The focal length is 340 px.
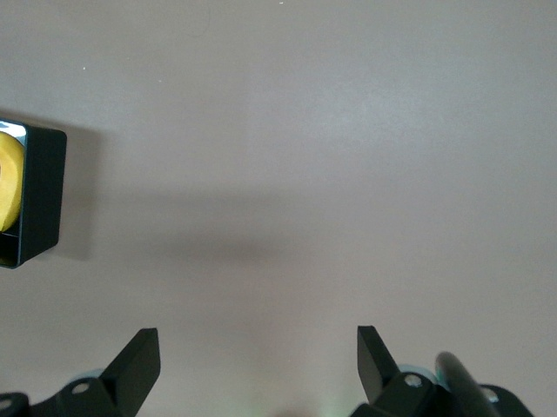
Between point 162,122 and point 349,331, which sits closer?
point 162,122

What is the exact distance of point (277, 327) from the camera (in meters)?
0.655

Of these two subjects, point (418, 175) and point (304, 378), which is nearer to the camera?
point (418, 175)

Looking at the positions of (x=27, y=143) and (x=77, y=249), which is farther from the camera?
(x=77, y=249)

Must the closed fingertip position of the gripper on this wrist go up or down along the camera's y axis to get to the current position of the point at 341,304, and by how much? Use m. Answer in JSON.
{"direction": "down", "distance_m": 0.120}

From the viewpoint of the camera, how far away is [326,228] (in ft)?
2.007

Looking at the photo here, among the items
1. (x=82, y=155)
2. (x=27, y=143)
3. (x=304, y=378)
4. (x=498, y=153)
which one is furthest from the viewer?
(x=304, y=378)

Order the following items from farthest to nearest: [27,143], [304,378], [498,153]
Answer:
[304,378] → [498,153] → [27,143]

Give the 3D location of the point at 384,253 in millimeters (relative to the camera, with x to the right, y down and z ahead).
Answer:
(189, 79, 613)

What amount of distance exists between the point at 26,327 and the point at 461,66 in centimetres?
96.7

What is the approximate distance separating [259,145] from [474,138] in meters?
0.367

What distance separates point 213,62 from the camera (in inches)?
22.59

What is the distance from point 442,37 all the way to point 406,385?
0.596 m

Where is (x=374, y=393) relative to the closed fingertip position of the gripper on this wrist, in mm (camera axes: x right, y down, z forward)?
(45, 7, -43)

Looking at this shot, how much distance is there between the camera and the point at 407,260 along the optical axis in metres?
0.613

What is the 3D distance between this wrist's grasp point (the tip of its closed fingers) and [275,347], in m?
0.543

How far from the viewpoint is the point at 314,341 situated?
65.5 centimetres

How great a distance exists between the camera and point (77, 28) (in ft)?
1.900

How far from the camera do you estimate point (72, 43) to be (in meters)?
0.584

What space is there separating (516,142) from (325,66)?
0.346 metres

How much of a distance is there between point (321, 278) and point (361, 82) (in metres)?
0.353

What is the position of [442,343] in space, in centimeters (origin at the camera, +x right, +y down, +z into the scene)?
(30.8, 25.5, 63.7)

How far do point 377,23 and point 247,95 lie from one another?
24.2cm

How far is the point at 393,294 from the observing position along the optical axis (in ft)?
2.053

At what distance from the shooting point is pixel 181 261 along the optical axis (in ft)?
2.112

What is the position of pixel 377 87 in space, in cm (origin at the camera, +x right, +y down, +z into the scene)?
(16.2, -20.6, 56.3)

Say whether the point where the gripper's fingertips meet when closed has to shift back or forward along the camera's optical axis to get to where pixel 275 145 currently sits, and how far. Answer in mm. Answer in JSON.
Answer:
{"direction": "forward", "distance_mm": 428}
